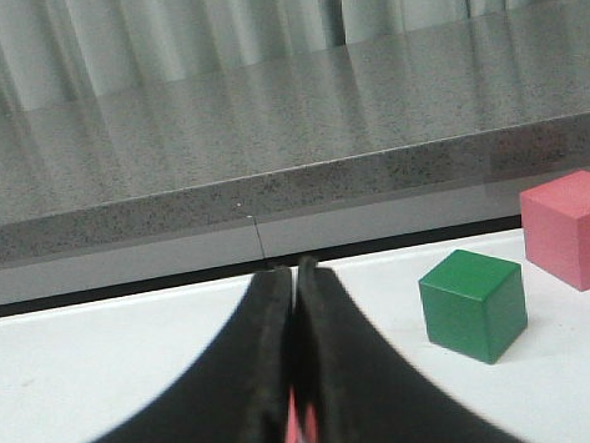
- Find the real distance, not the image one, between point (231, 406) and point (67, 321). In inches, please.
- 21.9 inches.
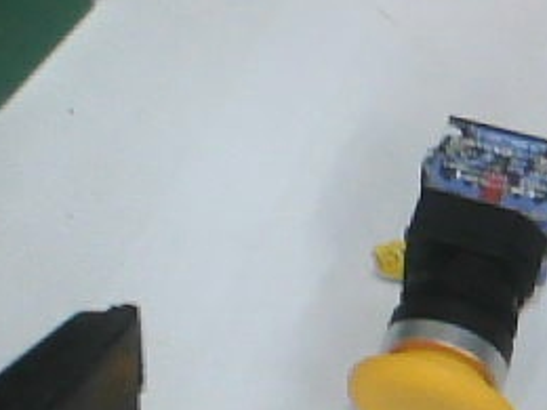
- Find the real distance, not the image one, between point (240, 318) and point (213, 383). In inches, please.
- 0.7 inches.
